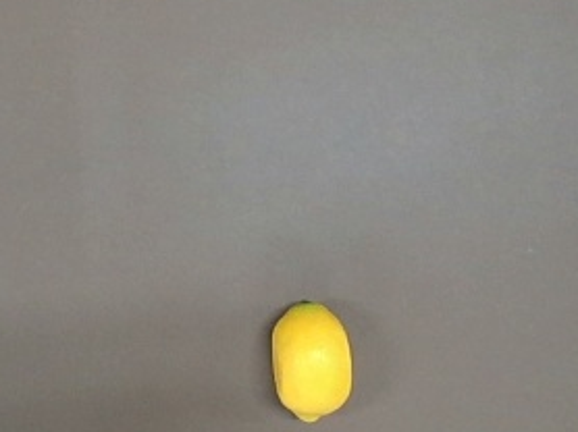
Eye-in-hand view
**Question:** What's the actual width across the lemon near [308, 343]?
**Answer:** roughly 59 mm

**Question:** Please, the length of the lemon near [308, 343]?
**Answer:** I make the lemon near [308, 343] about 89 mm.

**Question:** How far off is the lemon near [308, 343] from whoever took this picture?
**Answer:** Maybe 612 mm.

